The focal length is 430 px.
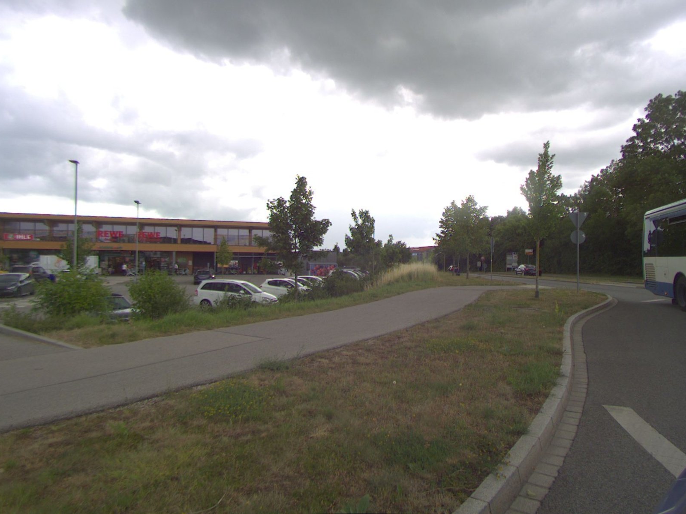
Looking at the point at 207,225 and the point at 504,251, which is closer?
the point at 207,225

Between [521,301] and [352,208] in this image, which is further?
[352,208]

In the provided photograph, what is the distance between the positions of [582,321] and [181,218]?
64.1 metres

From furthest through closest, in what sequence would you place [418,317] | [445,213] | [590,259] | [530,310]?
[590,259]
[445,213]
[530,310]
[418,317]

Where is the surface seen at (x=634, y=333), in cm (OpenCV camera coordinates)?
(555, 141, 786)

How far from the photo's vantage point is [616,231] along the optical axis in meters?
41.9

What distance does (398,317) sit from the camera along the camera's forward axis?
31.7 ft

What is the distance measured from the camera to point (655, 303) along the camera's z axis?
12913 millimetres

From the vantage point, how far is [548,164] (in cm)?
1453

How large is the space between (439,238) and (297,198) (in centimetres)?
2129

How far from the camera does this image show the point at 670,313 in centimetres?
1026

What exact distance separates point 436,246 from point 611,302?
82.1 feet

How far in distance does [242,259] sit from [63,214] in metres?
25.2

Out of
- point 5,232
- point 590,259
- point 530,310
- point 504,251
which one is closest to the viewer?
point 530,310

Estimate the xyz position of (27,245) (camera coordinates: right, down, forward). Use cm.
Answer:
(-3938, -144, 5508)

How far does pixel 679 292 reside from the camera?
11.7 metres

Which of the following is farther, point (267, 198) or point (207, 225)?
point (207, 225)

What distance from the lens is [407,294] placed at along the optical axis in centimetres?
1648

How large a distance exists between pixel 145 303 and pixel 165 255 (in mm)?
55874

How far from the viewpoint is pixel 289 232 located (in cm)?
1933

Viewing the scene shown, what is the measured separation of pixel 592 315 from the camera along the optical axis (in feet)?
33.9

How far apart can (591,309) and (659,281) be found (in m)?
4.08

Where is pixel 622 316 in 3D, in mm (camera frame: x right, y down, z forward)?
(6724, 1377, 9943)
